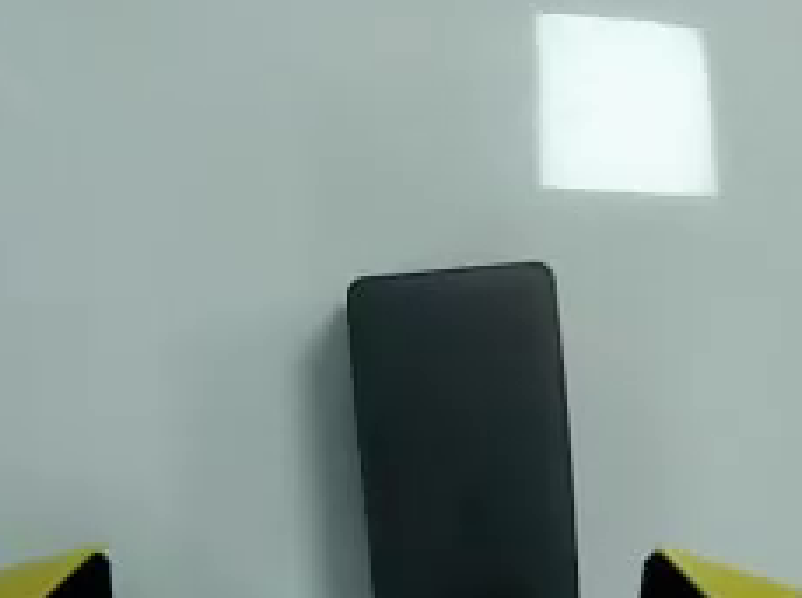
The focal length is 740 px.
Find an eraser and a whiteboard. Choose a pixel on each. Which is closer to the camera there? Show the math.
Eraser: at (460, 407), depth ≈ 15.4 cm
Whiteboard: at (176, 85), depth ≈ 20.4 cm
Depths: 15.4 < 20.4
Closer to the camera: eraser
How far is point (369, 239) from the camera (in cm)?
19.9
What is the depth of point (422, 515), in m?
0.15
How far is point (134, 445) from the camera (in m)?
0.20
